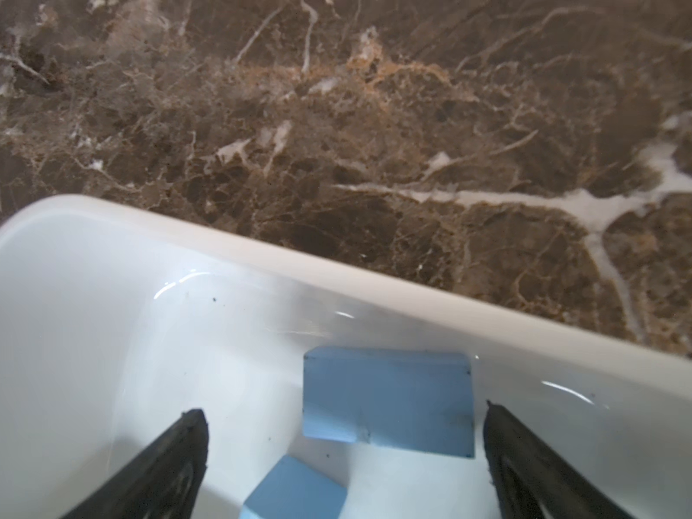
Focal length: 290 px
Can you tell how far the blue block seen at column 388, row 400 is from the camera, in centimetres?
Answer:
about 10.2 cm
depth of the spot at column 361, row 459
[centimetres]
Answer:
about 11.6 cm
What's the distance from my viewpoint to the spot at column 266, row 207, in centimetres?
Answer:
about 14.3 cm
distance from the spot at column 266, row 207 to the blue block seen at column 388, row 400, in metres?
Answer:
about 0.097 m
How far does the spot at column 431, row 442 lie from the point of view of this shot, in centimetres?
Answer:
about 9.8 cm
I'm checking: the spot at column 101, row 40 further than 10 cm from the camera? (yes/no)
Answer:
yes
